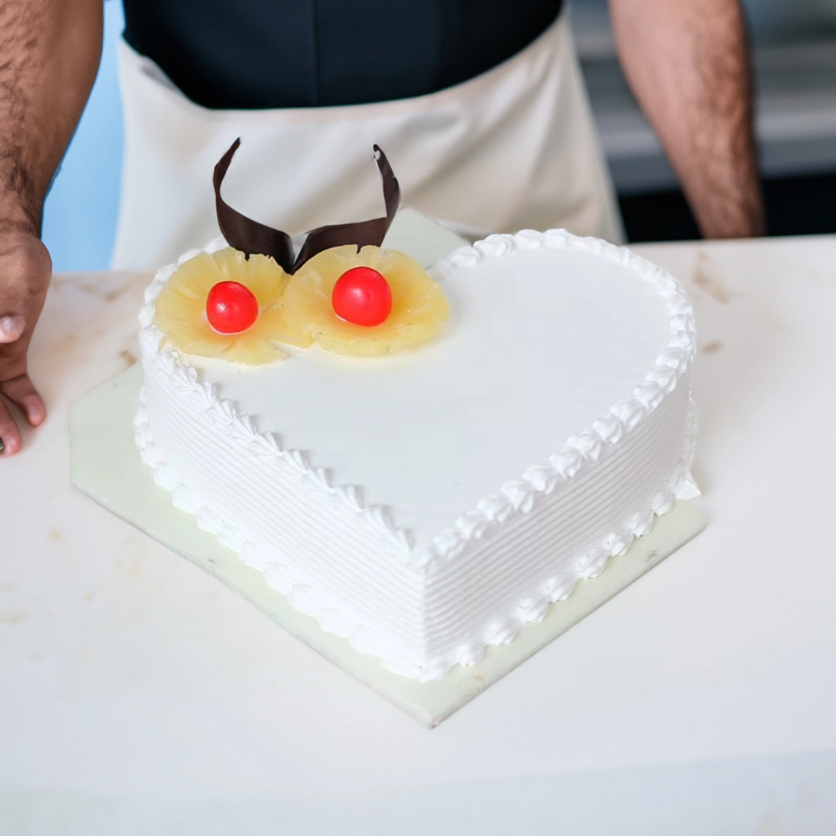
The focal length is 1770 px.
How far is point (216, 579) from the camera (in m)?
0.80
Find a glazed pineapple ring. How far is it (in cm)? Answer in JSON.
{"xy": [361, 338], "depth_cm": 78.7}
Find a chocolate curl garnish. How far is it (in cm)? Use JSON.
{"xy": [247, 226], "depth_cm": 80.4}
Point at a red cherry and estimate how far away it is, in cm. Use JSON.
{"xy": [362, 297], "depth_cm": 78.3}
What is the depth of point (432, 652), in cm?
75.5
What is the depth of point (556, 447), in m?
0.76
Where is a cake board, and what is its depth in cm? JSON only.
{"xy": [180, 531], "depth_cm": 81.7}
